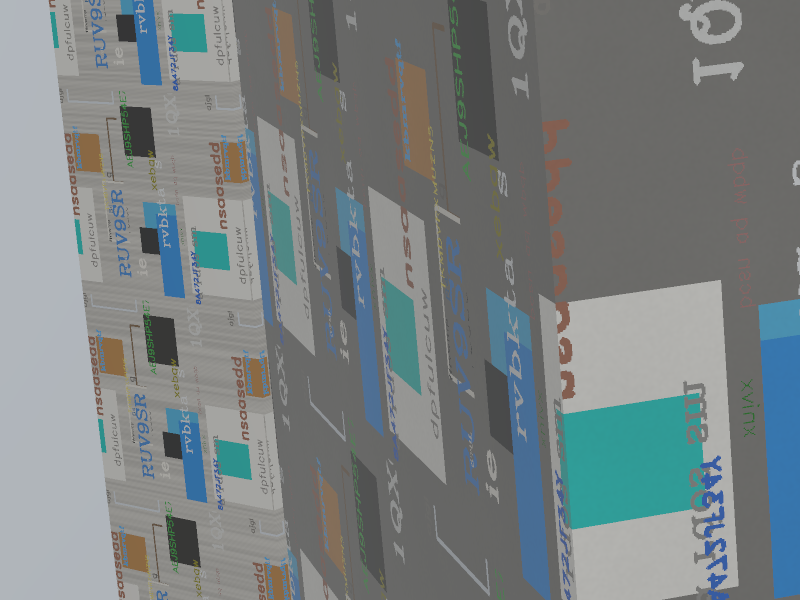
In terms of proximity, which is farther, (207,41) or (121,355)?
(121,355)

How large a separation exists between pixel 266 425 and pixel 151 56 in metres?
0.091

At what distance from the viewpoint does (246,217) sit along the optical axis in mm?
572

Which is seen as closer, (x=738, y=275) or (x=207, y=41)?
(x=738, y=275)

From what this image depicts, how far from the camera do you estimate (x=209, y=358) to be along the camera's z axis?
590 mm

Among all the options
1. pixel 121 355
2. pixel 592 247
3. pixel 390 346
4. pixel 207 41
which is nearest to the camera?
pixel 592 247

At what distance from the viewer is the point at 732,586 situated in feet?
1.088

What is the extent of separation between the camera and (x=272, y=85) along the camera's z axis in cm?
47.7

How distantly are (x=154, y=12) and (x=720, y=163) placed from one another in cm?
28.0

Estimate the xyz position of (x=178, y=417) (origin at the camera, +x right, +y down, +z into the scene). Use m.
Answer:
(-0.054, 0.029, 0.603)

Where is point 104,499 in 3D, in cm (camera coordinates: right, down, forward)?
(-12.6, 8.5, 105.5)

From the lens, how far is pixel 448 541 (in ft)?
1.281

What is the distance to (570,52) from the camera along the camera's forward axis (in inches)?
12.23

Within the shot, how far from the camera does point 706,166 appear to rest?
1.045 feet

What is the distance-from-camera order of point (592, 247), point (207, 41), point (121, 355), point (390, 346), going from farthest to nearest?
point (121, 355) → point (207, 41) → point (390, 346) → point (592, 247)

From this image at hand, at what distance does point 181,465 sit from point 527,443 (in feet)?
0.910

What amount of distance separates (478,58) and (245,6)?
16.5 centimetres

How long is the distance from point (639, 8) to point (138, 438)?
0.325 metres

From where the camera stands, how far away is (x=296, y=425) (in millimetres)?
502

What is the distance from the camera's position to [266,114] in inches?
19.18

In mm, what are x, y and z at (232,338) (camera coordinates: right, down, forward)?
(-40, 9, 583)

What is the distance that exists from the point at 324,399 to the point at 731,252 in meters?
0.162
